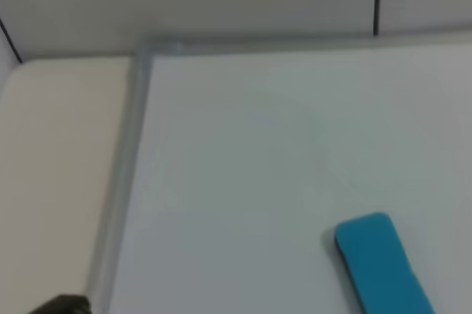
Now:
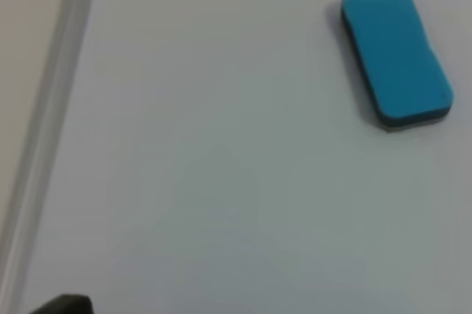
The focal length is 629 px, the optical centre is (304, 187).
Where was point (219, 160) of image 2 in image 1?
out of view
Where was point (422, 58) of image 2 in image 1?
[407, 279]
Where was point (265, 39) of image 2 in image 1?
[269, 267]
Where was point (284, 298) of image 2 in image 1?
out of view
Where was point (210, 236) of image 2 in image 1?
out of view
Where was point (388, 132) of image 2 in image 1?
out of view
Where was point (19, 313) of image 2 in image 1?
out of view
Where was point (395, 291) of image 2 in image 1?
out of view
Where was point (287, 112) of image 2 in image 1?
out of view
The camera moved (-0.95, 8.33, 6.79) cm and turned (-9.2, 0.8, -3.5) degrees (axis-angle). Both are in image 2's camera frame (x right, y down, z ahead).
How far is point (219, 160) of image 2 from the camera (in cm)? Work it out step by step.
In image 1: out of view, so can't triangulate
Estimated depth: about 39.7 cm
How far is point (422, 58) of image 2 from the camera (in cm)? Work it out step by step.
In image 1: (407, 279)
Lens distortion: small
With the camera's turn undone = (407, 279) rotated by (9.2, -0.8, 3.5) degrees = (394, 183)
Disparity in y = 183 - 58 = 125 px
Pixels from centre = 183 - 187 = -4 px
Depth = (focal length * move down - pixels from centre * move ahead) / disparity = (629 * 8.33 - (-4) * 6.79) / 125 = (5239.57 - (-27.16)) / 125 = 5266.73 / 125 = 42.1 cm
